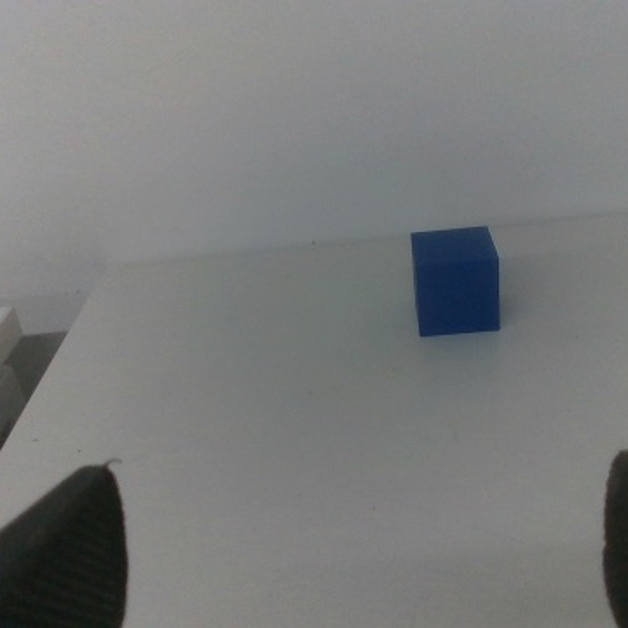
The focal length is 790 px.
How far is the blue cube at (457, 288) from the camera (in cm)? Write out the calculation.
Actual size ~ 6.6 cm
Edge pixels: (452, 231), (461, 331)
Apparent size = sqrt((461 - 452)**2 + (331 - 231)**2) = 100 px
Depth = focal length * actual size / apparent size = 790 * 6.6 / 100 = 52.1 cm
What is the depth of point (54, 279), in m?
0.678
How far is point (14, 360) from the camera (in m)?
0.630
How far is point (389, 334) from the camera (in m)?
0.526
